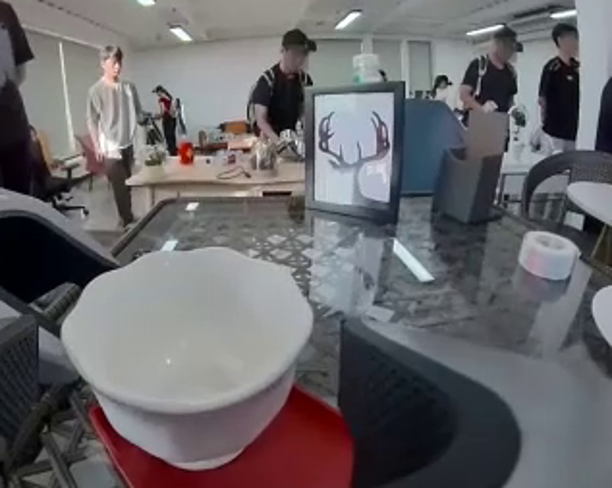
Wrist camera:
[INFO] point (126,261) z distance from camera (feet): 1
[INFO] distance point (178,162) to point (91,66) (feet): 12
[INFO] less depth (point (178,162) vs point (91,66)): point (178,162)
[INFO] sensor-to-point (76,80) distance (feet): 10
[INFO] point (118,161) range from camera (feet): 6
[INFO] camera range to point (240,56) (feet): 14
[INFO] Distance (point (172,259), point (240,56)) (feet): 17
